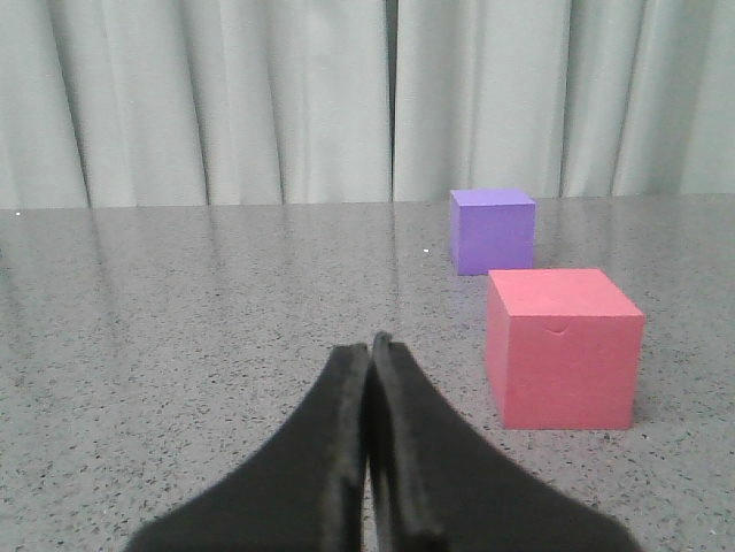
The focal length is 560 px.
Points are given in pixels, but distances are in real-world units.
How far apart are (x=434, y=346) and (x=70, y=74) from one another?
556 millimetres

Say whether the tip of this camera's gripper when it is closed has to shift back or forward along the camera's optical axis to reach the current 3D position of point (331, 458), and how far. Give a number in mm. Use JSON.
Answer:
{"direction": "back", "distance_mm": 44}

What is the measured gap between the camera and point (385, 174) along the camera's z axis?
0.693 metres

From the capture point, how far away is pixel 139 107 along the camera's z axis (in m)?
0.660

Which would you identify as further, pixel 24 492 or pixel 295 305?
pixel 295 305

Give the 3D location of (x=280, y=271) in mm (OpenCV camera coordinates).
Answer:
(-76, 17, 494)

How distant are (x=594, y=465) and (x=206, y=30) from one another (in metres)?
0.593

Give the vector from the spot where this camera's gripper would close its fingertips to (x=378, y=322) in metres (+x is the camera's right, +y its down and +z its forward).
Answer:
(0.008, 0.015, 0.277)

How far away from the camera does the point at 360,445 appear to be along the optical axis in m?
0.084

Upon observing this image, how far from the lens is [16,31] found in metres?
0.627

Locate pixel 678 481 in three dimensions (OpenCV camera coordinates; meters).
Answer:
(0.131, 0.096, 0.241)

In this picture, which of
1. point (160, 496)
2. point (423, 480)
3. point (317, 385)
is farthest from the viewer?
point (160, 496)

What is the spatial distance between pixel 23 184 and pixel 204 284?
14.77 inches

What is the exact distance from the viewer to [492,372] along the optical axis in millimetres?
306

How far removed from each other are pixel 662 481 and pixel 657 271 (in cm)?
26.4

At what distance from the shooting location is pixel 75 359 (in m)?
0.360

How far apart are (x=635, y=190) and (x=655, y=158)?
4.2 centimetres

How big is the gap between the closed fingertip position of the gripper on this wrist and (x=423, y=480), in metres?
0.051

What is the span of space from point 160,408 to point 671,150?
63.6cm

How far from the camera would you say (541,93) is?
64.2 centimetres

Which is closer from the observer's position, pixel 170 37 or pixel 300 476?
pixel 300 476

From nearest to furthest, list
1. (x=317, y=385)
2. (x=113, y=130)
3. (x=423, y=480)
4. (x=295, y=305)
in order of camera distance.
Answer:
(x=423, y=480) → (x=317, y=385) → (x=295, y=305) → (x=113, y=130)

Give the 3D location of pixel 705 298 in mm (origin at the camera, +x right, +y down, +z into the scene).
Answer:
(245, 33, 415)

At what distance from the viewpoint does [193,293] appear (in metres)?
0.453

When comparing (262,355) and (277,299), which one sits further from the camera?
(277,299)

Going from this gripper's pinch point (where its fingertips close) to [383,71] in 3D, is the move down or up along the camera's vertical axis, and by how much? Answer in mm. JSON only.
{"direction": "up", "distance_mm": 240}

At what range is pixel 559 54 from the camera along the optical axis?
0.624 m
